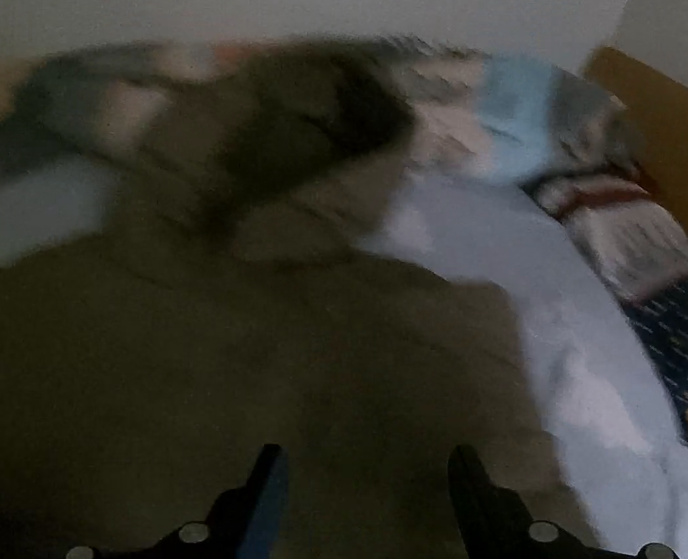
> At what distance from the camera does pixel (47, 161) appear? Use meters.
0.469 meters
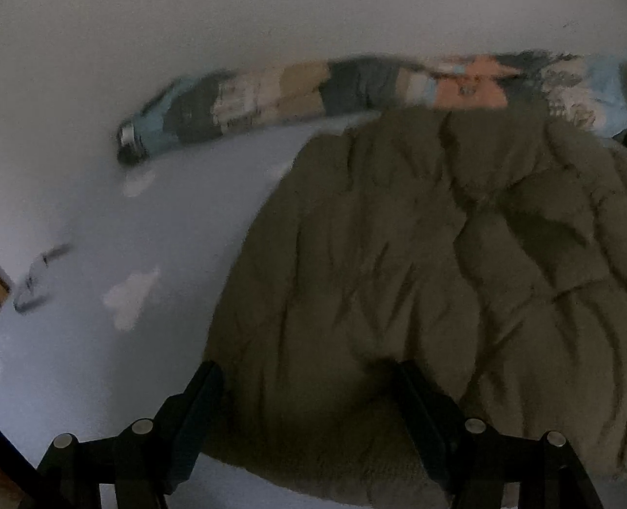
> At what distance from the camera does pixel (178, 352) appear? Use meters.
0.243 meters
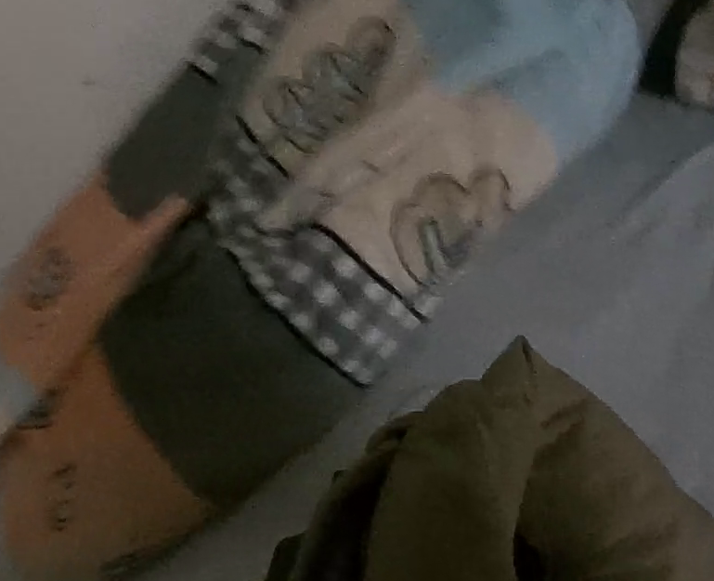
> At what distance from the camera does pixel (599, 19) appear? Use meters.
0.338 meters
